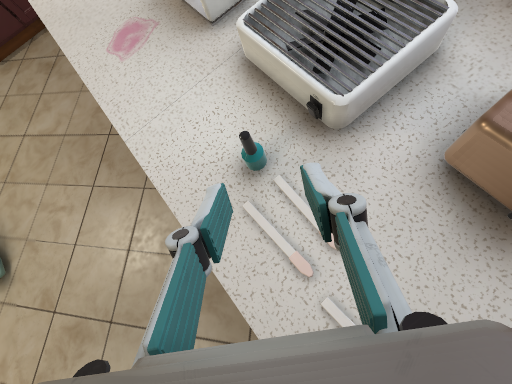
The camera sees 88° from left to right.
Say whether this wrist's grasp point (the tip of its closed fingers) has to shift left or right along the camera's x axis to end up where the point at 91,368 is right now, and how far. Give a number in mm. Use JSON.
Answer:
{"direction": "left", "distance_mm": 44}

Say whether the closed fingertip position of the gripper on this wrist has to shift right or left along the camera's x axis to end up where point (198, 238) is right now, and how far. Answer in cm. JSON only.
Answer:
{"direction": "left", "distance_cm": 3.5}

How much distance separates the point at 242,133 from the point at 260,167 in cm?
6.7

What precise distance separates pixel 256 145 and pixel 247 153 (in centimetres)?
1.7

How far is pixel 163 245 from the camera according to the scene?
1338 millimetres

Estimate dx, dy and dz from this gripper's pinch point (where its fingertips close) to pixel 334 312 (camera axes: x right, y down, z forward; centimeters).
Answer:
(8.0, 12.6, 11.6)

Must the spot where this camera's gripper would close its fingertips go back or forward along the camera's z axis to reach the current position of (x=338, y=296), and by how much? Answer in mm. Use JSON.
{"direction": "forward", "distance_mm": 124}

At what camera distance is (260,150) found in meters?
0.337

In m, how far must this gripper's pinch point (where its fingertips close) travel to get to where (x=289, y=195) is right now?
0.173

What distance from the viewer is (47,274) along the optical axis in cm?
142.3

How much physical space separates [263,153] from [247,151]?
2.5cm

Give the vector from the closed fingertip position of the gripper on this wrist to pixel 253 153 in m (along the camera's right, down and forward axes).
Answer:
(-0.009, -0.054, 0.159)

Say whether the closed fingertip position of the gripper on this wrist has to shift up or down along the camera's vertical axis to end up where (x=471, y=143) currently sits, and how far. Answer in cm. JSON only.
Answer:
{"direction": "up", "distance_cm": 5.3}

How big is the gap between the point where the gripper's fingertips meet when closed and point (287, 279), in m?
0.174

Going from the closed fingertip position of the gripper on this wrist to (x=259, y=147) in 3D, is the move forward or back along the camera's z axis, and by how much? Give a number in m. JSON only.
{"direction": "forward", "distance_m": 0.166}

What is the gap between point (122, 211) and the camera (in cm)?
145.1

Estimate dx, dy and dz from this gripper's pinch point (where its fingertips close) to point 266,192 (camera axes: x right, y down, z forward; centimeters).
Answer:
(0.8, -0.5, 18.1)

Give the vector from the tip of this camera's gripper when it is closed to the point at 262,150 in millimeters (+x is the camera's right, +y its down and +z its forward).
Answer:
(2, -59, 166)

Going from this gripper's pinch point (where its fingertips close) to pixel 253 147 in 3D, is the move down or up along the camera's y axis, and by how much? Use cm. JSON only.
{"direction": "up", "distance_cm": 6.0}

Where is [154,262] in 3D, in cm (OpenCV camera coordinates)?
(-50.7, 35.2, 131.9)
